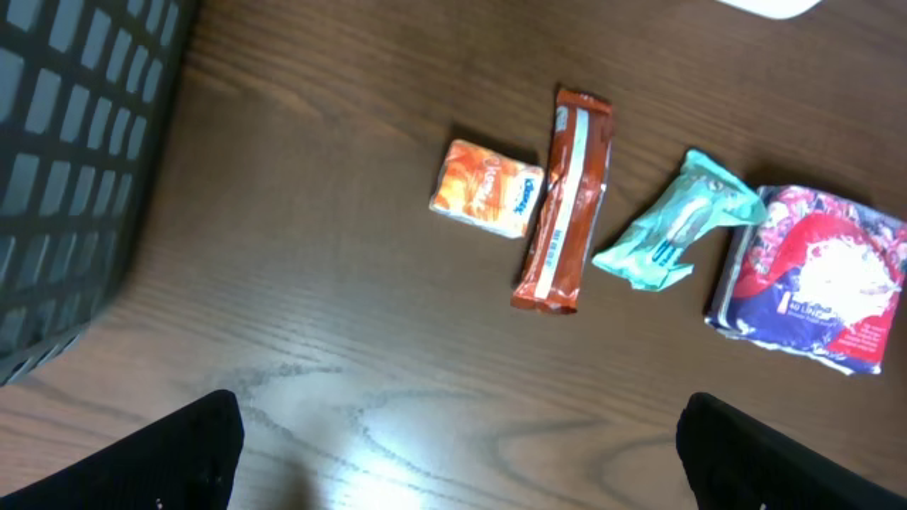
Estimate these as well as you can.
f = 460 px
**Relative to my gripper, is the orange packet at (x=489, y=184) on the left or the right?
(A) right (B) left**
(A)

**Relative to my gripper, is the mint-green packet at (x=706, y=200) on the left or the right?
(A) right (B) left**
(A)

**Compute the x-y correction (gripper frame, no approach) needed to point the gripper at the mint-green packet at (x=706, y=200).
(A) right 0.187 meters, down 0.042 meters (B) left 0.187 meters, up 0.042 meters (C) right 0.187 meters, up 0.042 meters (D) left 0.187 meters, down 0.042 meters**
(A)

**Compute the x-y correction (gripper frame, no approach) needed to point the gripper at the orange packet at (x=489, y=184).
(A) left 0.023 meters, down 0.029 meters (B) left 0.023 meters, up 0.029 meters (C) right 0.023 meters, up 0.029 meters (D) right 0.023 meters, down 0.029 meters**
(D)

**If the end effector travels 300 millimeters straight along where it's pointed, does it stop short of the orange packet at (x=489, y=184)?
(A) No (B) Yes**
(A)

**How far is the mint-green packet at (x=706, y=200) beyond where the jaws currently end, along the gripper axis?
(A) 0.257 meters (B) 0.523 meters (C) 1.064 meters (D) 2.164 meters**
(A)

